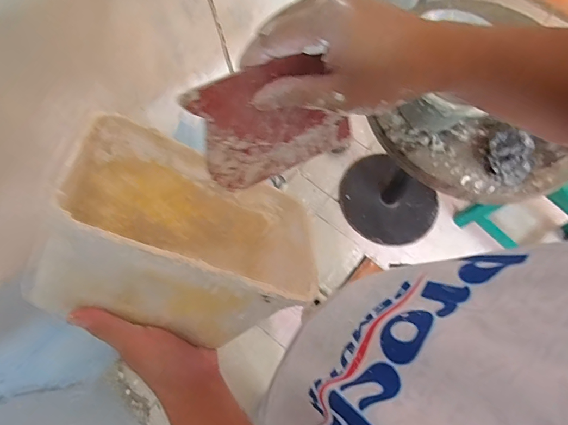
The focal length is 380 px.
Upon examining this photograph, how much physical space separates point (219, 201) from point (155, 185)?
5.6 centimetres

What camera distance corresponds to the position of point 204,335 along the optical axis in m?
0.342

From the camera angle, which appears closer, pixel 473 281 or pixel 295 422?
pixel 473 281

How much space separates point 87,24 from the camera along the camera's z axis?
1.546 ft

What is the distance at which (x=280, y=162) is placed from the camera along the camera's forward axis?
0.330 metres

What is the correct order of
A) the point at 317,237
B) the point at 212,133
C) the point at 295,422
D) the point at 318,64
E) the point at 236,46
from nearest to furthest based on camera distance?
1. the point at 318,64
2. the point at 212,133
3. the point at 295,422
4. the point at 236,46
5. the point at 317,237

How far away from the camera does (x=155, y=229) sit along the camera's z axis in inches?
14.55

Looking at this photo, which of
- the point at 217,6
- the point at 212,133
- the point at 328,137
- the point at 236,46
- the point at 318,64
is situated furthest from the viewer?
the point at 236,46

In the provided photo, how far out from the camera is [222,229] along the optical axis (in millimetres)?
372

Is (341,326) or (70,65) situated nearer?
(341,326)

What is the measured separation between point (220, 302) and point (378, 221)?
1.435 m

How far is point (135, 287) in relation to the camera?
0.279 metres

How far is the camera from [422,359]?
0.879 feet

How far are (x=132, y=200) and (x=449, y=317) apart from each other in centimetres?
27.7

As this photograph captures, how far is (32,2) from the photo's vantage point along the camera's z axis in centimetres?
43.4

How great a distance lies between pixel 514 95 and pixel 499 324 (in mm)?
188

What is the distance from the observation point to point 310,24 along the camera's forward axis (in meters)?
0.222

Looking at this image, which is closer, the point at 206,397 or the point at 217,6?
the point at 206,397

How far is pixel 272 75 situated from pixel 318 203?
135.7 centimetres

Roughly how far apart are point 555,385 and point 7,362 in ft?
3.158

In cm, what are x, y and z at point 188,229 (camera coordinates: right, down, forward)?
(-9.2, 1.6, 36.8)

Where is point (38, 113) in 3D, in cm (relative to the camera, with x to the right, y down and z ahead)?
(-32.3, -13.1, 50.2)

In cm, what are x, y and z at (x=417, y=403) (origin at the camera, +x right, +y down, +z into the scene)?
(8.4, 12.1, 24.1)
